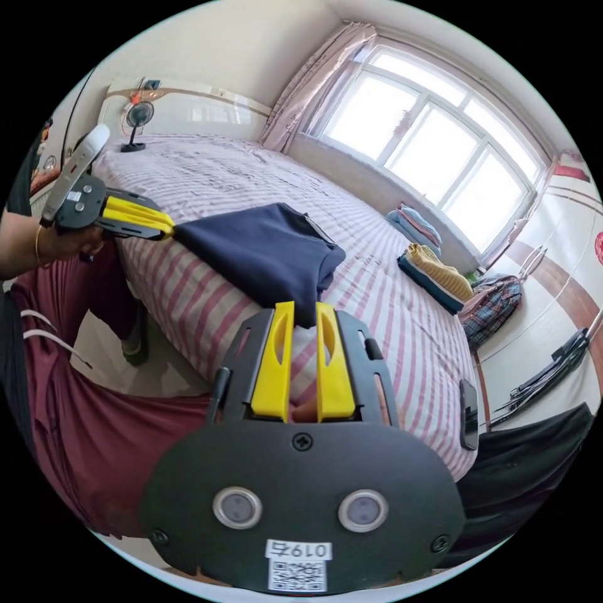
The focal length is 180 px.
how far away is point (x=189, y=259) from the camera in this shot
250 millimeters

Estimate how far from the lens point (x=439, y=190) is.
1489 millimeters

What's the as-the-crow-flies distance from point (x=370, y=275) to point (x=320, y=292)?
281 millimeters

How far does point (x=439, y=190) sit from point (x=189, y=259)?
2595 millimeters

